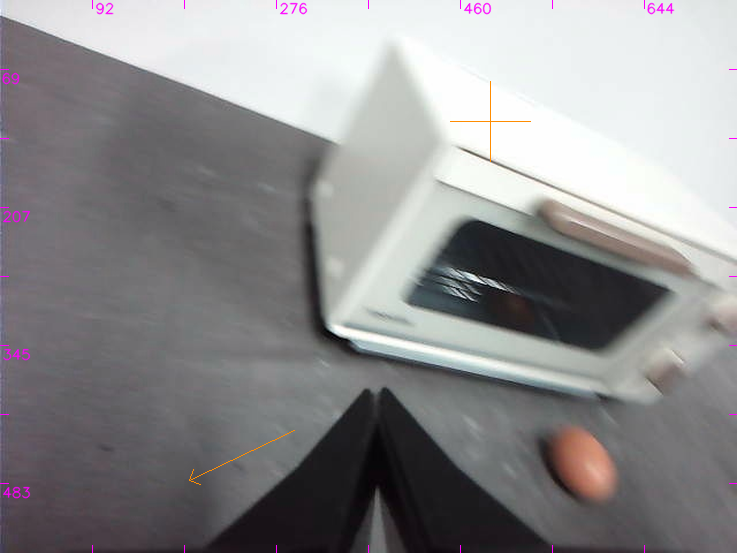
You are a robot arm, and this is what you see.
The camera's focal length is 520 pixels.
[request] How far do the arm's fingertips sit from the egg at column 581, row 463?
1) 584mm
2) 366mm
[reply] 2) 366mm
